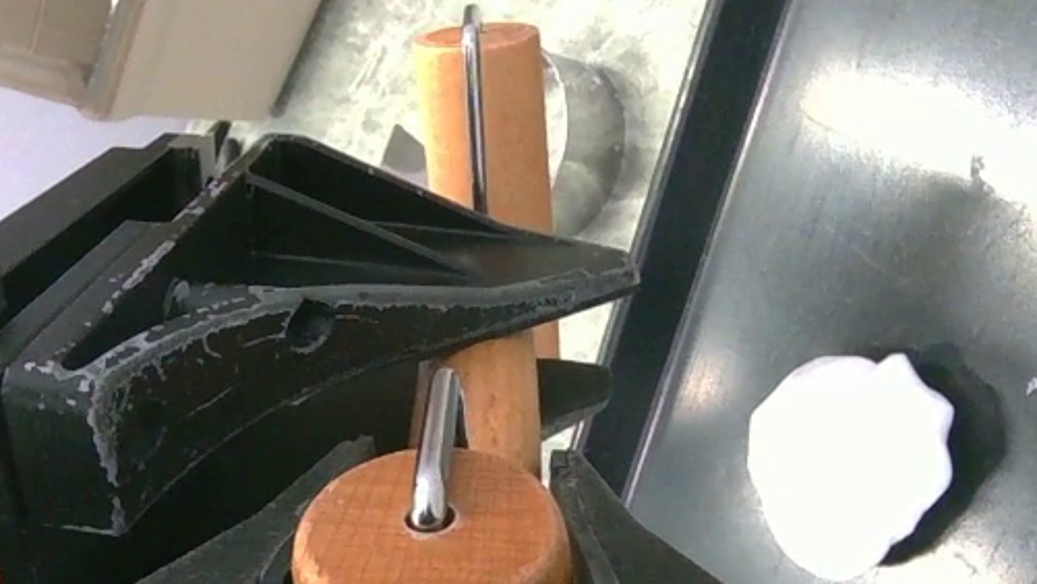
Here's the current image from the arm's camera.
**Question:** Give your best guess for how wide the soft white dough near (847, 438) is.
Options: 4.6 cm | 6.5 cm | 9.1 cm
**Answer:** 6.5 cm

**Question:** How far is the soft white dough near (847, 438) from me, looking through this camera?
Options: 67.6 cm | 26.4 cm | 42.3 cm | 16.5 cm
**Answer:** 26.4 cm

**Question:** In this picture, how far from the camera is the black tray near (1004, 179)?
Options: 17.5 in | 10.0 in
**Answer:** 10.0 in

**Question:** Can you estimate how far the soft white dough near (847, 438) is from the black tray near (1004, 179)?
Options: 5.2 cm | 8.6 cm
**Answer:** 8.6 cm

